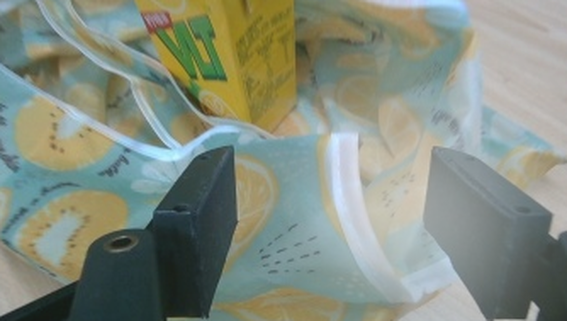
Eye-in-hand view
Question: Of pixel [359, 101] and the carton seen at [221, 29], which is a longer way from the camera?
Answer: pixel [359, 101]

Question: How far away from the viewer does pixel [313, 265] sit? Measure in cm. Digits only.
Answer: 13.2

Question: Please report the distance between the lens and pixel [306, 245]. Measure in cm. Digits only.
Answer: 12.9

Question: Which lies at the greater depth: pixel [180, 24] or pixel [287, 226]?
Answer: pixel [180, 24]

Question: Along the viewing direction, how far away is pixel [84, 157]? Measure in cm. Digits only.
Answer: 16.4

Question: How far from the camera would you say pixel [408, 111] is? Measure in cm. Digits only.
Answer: 18.5

